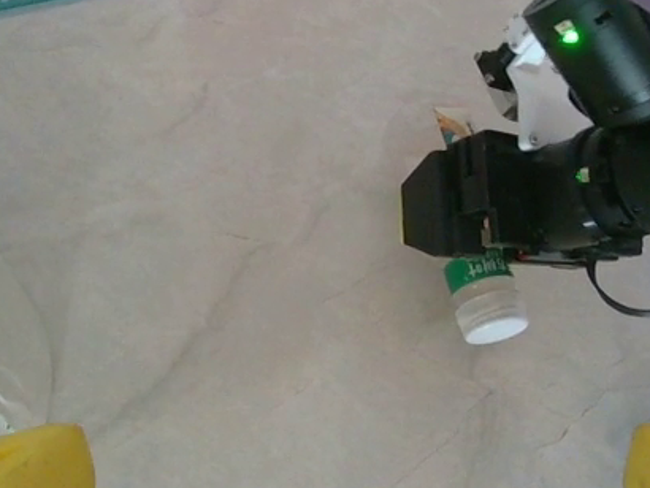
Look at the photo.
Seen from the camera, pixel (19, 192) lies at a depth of 44.2 cm.
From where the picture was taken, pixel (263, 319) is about 41.9 cm away.
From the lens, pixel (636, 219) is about 27.2 cm away.
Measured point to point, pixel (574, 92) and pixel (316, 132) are 26.0 cm apart.
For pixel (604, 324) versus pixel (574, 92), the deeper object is pixel (604, 324).
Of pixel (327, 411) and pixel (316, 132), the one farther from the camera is pixel (316, 132).
